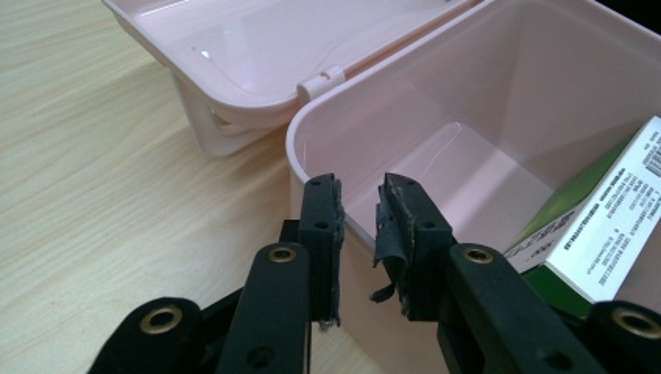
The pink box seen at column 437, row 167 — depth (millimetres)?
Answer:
approximately 283 mm
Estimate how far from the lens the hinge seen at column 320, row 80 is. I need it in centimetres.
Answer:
approximately 13.5 cm
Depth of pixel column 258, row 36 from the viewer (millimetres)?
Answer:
approximately 203 mm
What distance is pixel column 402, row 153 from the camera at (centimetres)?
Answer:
approximately 27.7 cm
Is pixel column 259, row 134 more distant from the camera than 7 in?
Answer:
yes
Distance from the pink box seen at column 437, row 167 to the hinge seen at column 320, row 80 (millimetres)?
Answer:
approximately 177 mm
